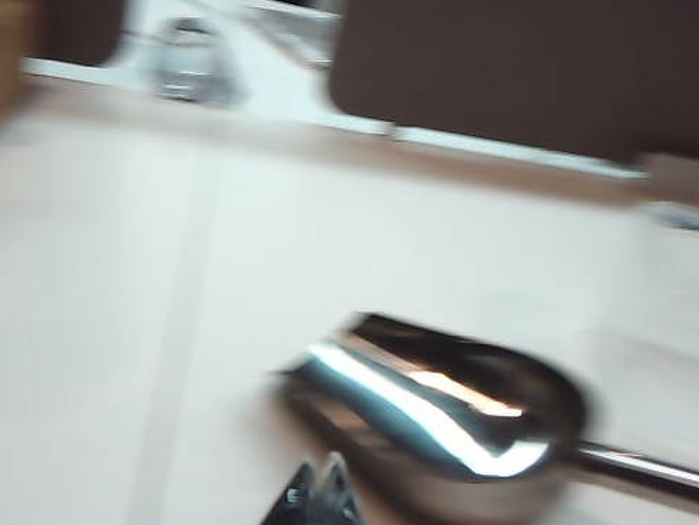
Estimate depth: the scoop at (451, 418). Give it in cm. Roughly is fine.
Depth: 30 centimetres.
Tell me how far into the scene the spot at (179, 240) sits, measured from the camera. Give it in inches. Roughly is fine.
Maybe 18 inches.
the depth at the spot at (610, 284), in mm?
Estimated at 567 millimetres.
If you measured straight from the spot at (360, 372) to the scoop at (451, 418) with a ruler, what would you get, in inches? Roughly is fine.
Close to 2 inches.
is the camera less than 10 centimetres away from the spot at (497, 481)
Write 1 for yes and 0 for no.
0
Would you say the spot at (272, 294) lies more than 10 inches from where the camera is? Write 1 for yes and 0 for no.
1
